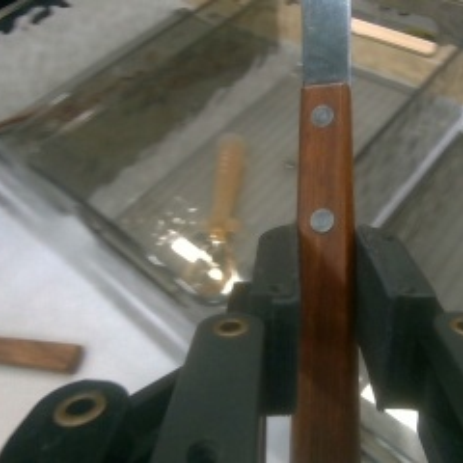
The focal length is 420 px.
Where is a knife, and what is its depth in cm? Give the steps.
Location: (325, 419)
Edge pixels: (298, 231), (352, 231)
Apparent span = 352 − 298 = 54 px
True span ≈ 1.1 cm
Distance = focal length × true span / apparent span = 420 × 1.1 / 54 = 8.6 cm
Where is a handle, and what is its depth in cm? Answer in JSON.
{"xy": [20, 352], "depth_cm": 23.4}
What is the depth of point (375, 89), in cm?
35.0
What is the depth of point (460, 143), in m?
0.218
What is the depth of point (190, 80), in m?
0.297
